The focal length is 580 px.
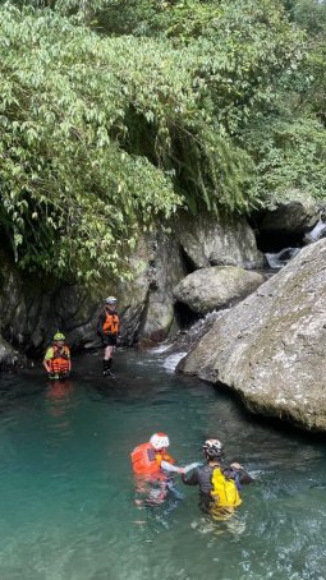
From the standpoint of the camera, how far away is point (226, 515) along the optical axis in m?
6.06

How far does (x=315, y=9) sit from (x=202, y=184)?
2851cm

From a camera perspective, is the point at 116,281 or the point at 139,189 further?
the point at 116,281

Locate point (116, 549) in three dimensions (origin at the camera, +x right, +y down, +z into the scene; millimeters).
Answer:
(-454, 2566, 5586)

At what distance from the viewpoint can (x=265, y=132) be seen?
59.0 feet

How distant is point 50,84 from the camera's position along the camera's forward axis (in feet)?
24.1

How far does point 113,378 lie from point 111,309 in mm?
1609

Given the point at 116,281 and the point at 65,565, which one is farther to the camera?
the point at 116,281

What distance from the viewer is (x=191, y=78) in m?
13.0

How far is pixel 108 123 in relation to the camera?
9.35 metres

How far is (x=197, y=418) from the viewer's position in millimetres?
9152

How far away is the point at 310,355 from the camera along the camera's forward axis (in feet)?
27.0

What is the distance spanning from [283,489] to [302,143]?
45.4ft

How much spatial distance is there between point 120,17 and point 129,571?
45.6 ft

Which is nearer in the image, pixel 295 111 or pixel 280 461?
pixel 280 461

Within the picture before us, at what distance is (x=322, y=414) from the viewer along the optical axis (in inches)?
301

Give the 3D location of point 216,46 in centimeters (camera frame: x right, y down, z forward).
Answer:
(131, -595, 1436)

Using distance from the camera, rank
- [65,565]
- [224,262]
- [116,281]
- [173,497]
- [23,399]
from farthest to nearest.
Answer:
[224,262] > [116,281] > [23,399] > [173,497] > [65,565]

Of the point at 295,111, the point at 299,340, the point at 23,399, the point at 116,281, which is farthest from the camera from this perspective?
the point at 295,111

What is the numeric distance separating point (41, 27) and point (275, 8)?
11.8 meters

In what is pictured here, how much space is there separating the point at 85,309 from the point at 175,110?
490 cm

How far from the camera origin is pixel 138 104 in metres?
11.2

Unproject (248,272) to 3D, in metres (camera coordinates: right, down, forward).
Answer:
(2.23, -0.44, 15.04)
